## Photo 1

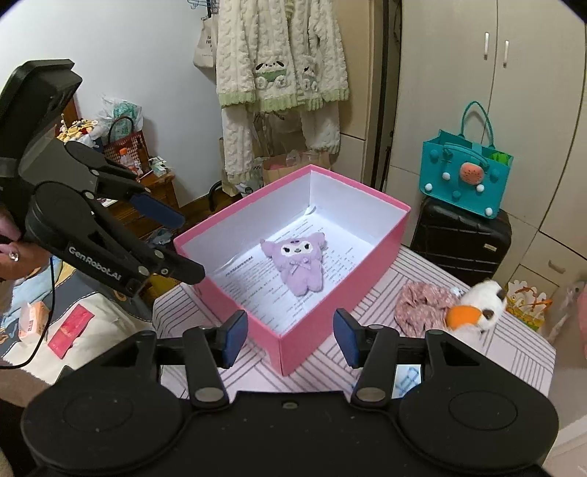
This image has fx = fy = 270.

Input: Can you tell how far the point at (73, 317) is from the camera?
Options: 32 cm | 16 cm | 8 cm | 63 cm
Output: 63 cm
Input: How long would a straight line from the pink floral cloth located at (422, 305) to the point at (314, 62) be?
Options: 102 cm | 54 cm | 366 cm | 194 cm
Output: 102 cm
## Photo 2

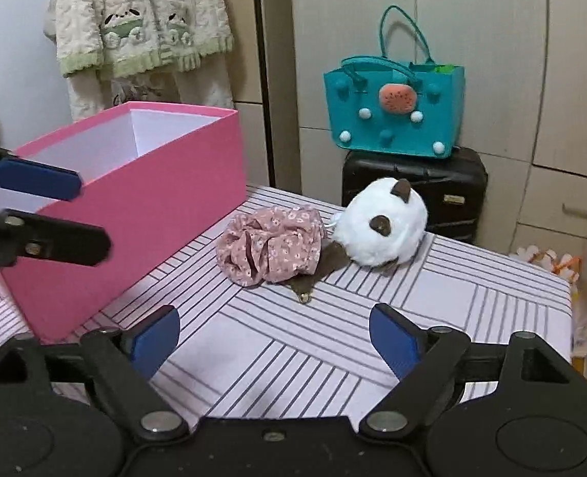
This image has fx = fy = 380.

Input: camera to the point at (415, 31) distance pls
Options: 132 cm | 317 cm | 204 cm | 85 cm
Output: 85 cm
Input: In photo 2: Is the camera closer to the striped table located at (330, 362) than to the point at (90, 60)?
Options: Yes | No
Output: Yes
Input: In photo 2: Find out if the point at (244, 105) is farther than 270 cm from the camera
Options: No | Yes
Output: No
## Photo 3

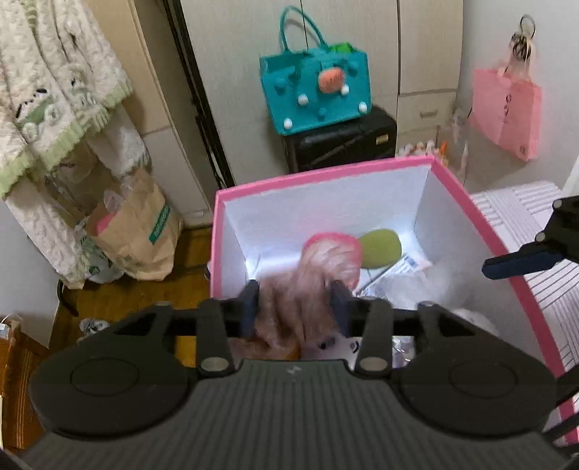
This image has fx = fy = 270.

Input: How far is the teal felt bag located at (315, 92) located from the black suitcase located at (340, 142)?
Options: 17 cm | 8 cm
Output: 17 cm
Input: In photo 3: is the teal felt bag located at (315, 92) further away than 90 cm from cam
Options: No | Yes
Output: No
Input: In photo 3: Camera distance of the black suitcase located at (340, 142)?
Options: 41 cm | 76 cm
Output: 76 cm
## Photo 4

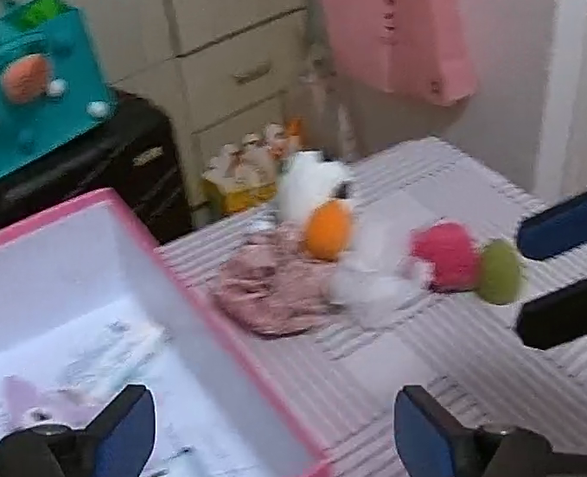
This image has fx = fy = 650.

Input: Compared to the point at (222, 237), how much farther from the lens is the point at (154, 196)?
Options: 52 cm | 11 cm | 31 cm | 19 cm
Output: 52 cm
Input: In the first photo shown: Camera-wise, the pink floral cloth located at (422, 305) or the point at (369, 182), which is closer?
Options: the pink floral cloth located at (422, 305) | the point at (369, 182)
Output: the pink floral cloth located at (422, 305)
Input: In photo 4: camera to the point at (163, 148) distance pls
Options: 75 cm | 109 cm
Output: 109 cm
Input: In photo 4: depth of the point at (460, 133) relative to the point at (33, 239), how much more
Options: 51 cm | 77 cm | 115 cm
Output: 77 cm
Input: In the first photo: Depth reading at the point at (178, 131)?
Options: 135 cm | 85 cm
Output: 135 cm
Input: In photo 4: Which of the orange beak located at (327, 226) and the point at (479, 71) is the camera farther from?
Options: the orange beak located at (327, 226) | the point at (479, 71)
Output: the point at (479, 71)
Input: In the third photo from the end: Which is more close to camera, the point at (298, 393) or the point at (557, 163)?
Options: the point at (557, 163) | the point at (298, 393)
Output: the point at (298, 393)
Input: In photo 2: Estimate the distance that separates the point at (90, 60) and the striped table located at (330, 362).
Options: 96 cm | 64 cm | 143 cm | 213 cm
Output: 96 cm
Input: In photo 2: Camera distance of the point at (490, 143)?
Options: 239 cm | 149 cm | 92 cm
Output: 92 cm
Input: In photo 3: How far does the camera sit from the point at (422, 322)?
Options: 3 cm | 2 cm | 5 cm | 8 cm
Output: 8 cm
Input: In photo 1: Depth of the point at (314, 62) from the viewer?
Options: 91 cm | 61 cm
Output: 91 cm
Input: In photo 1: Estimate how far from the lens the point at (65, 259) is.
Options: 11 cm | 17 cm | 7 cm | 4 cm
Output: 11 cm
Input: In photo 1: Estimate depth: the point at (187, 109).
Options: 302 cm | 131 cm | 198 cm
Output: 131 cm
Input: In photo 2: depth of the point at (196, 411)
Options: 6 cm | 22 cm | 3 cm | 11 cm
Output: 22 cm
